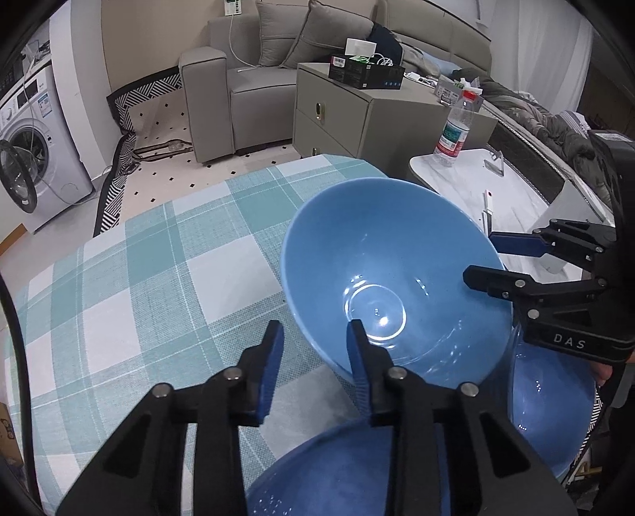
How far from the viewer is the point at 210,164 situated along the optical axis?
101.9cm

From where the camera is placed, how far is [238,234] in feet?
0.819

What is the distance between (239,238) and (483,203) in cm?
57.1

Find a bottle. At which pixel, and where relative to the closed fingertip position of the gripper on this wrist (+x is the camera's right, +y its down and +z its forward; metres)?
(455, 131), offset (0.346, -0.364, 0.338)

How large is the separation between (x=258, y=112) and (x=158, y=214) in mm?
880

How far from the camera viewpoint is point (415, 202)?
0.191 m

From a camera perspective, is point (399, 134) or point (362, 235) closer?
point (362, 235)

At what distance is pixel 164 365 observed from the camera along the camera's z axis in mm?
167

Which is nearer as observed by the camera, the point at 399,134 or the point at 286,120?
the point at 399,134

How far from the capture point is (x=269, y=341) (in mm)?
100

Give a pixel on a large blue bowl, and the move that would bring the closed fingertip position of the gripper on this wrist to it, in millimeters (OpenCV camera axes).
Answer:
(381, 254), offset (58, -43, 80)

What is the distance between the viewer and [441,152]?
536mm

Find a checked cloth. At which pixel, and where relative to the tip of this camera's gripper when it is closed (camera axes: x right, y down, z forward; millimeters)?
(159, 278), offset (-160, -20, 81)

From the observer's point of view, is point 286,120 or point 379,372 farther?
point 286,120

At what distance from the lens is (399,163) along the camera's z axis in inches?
25.81

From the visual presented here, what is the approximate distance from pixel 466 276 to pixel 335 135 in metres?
0.612

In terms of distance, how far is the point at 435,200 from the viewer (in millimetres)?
184

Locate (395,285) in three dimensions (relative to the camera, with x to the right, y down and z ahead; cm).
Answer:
(7.0, 2.0, 20.9)

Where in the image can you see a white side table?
[528, 199]

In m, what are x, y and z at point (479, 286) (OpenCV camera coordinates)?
(0.119, 0.017, 0.147)

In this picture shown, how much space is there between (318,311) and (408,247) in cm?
10.5
